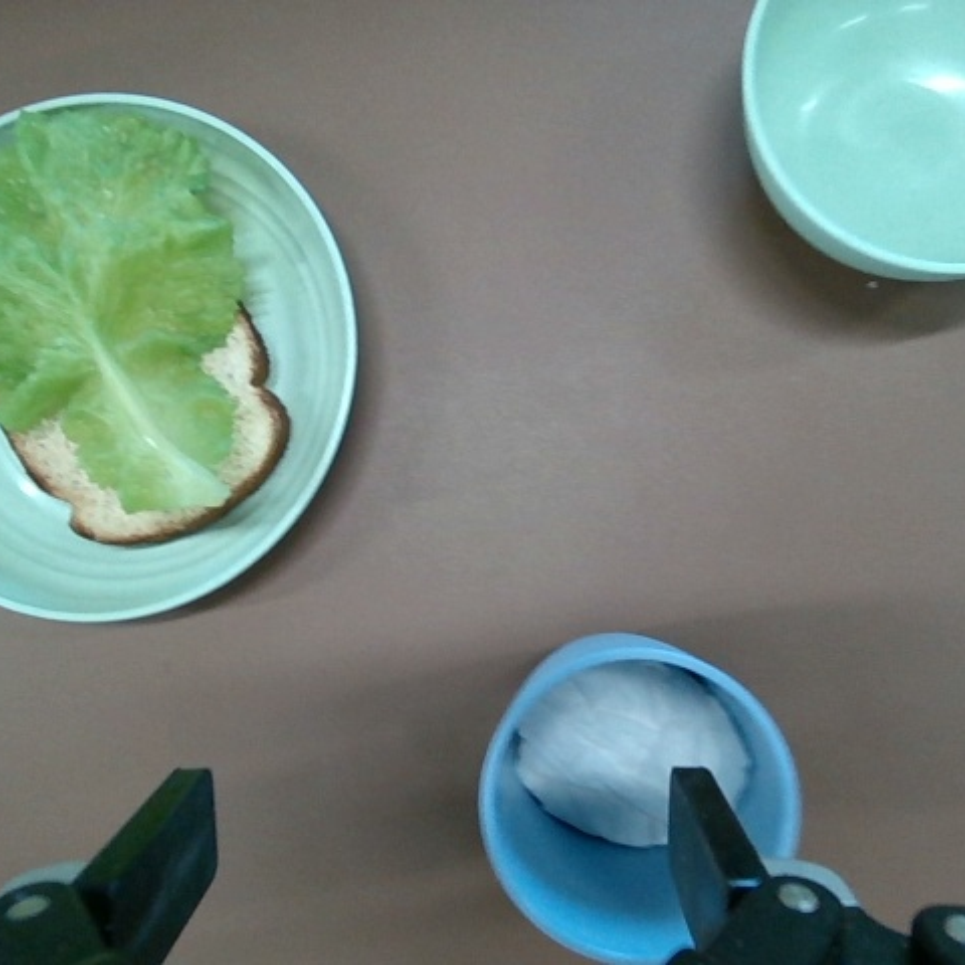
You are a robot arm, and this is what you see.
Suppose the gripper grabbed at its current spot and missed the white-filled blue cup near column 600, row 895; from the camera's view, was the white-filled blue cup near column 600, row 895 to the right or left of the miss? right
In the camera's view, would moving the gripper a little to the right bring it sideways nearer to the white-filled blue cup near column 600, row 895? yes
